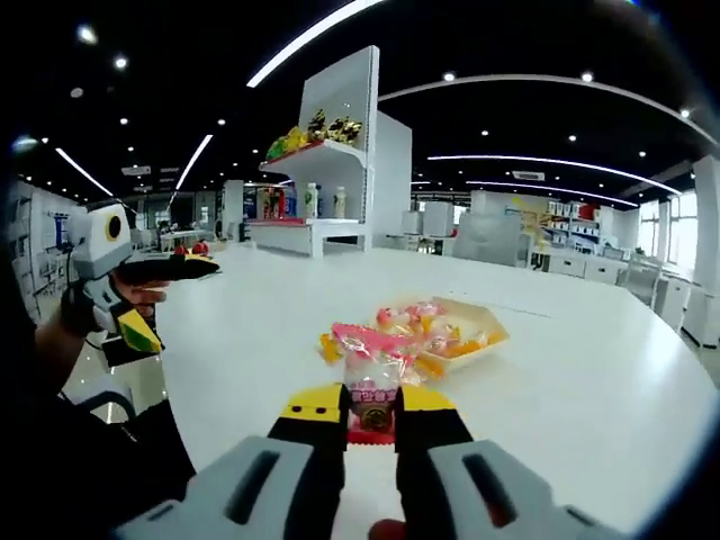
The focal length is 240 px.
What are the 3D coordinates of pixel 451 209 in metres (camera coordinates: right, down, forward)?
(0.934, -0.705, 2.552)

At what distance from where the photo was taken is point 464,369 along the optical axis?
0.263 metres

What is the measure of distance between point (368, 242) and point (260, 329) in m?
0.966

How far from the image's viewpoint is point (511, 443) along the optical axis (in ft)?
0.452

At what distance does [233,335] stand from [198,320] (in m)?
0.111

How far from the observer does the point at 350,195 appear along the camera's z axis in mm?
1234

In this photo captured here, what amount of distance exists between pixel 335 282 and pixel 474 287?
15.21 inches

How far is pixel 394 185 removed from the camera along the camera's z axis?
130.00 inches

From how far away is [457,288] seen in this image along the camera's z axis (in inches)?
24.34

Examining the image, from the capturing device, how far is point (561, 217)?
439.0 cm

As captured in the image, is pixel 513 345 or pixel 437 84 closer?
pixel 513 345

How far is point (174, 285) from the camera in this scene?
1.753ft

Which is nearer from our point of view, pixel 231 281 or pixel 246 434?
pixel 246 434

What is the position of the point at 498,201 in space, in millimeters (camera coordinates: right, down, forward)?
(3355, -1810, 5363)

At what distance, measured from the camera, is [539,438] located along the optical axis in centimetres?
13.3

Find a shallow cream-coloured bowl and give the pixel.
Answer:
(489, 326)

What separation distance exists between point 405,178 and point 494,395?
3694 millimetres

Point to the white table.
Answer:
[585, 383]

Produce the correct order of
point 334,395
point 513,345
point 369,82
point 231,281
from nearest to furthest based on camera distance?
point 334,395, point 513,345, point 231,281, point 369,82
